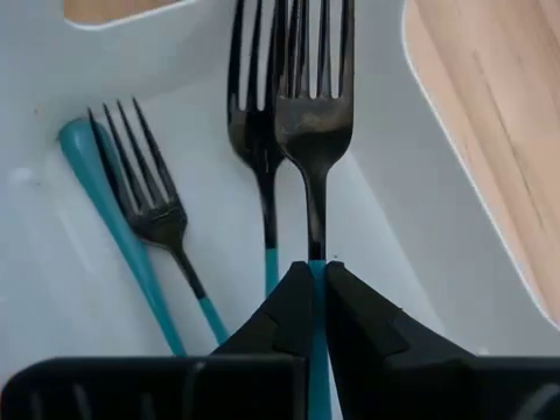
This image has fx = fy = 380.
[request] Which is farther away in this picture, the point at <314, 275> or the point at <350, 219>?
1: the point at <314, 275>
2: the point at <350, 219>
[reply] 2
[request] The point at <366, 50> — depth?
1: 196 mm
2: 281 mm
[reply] 1
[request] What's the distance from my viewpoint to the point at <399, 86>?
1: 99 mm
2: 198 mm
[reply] 2
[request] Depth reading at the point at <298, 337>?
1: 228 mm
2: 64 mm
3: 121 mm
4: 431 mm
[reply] 2
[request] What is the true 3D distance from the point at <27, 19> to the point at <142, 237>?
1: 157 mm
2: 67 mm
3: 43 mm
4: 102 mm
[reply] 4
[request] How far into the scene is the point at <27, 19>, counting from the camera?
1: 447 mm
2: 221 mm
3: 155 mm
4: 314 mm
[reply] 3
